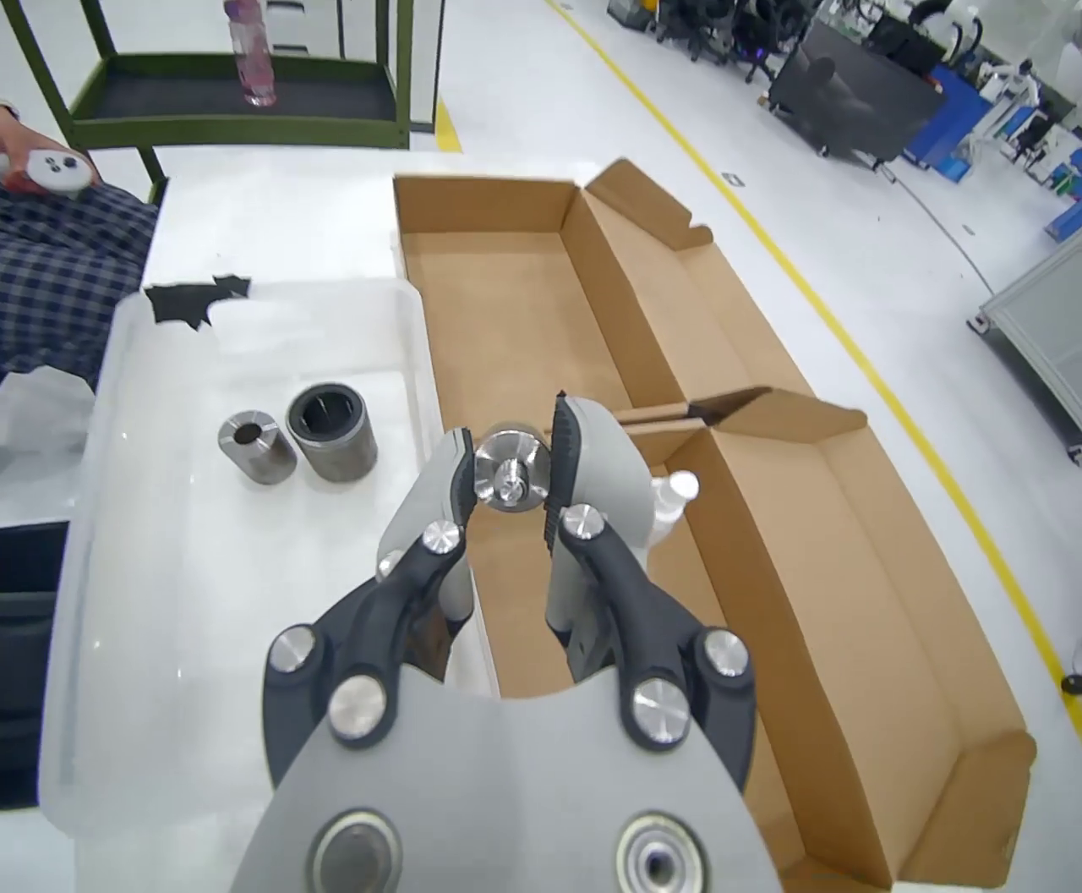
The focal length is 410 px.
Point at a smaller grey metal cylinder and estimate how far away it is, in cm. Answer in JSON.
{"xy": [257, 444], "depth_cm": 27.6}
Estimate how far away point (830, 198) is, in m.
2.45
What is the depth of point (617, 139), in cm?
210.9
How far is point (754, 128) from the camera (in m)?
2.76
